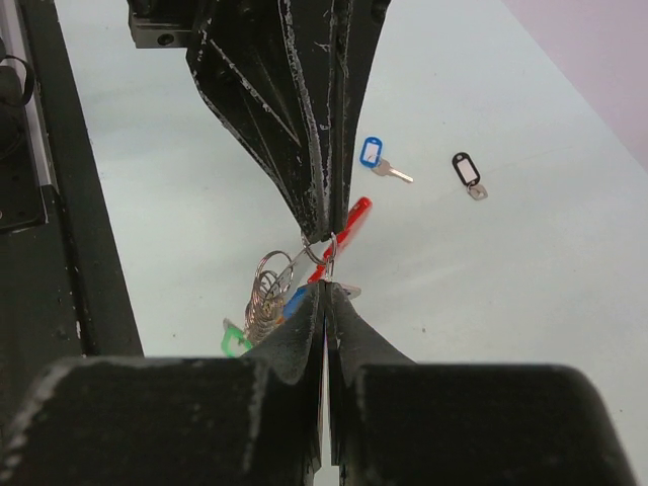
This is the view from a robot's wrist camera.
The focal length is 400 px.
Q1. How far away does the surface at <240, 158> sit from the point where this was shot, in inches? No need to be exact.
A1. 17 in

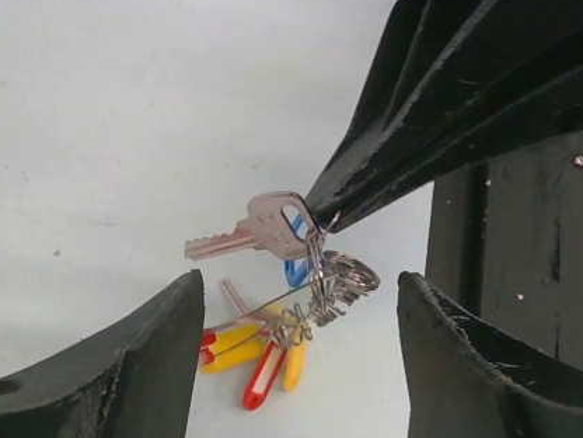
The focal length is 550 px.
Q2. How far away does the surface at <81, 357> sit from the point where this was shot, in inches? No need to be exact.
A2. 4 in

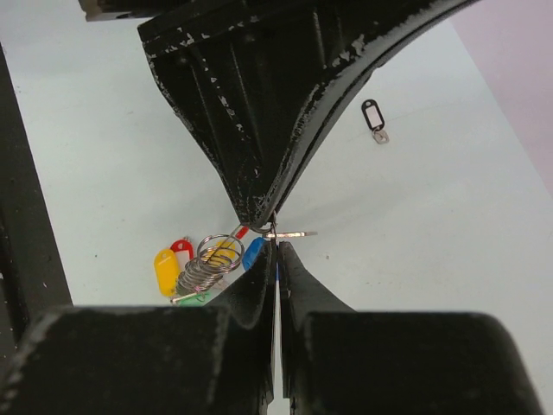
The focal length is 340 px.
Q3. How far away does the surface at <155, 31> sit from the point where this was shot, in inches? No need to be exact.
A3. 4 in

